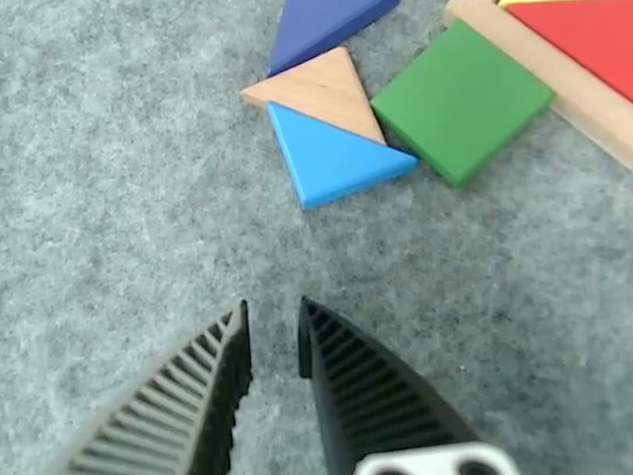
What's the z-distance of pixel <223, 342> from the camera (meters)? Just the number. 0.111
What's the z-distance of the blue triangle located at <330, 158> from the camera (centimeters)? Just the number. 14.8
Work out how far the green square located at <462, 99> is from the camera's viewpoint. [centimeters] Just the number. 14.6
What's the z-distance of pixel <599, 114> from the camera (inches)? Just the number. 5.6
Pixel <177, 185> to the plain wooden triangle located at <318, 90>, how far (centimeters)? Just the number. 5.2
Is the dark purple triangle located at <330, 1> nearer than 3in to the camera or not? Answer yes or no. no
